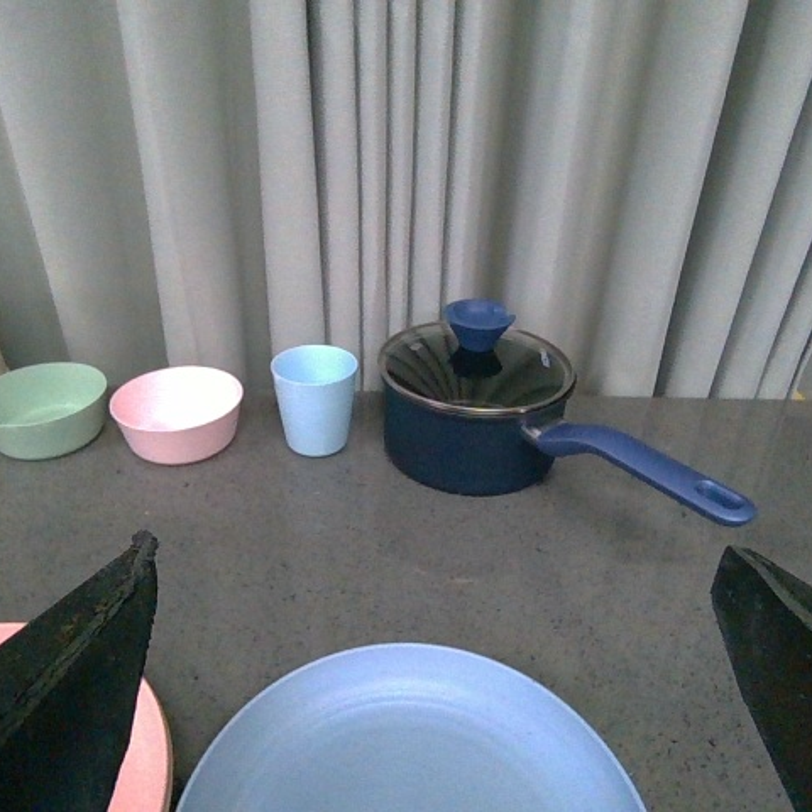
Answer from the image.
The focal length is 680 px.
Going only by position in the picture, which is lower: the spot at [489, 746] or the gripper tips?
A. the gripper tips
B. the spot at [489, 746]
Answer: B
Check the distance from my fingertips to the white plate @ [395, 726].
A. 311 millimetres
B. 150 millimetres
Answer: A
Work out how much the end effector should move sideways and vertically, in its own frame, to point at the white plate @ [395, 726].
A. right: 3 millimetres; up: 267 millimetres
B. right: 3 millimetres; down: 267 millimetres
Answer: B
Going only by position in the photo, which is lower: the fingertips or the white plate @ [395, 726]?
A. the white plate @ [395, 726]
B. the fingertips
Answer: A
